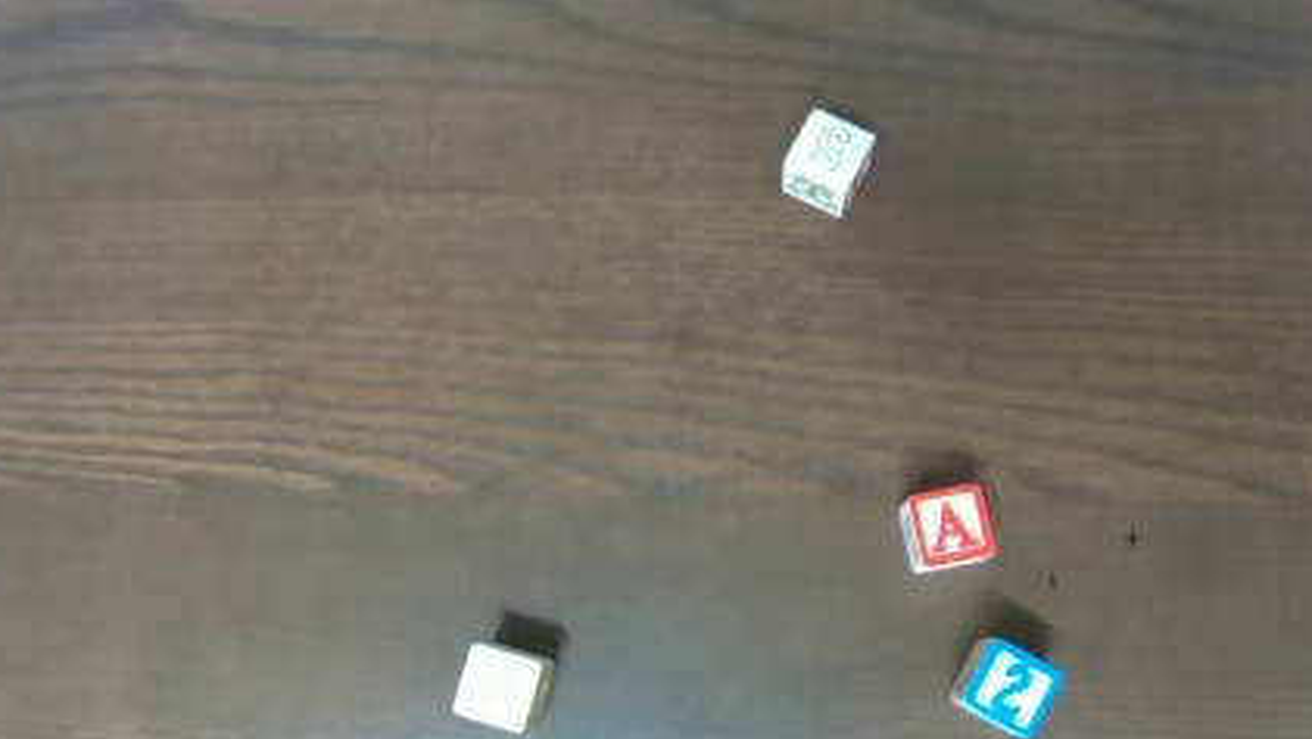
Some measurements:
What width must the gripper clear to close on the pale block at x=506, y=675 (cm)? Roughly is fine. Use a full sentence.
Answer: A grasp on the pale block at x=506, y=675 requires a jaw opening of about 3 cm.
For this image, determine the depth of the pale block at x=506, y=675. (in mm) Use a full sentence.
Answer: Relative to the camera, the pale block at x=506, y=675 sits at a depth of 415 mm.
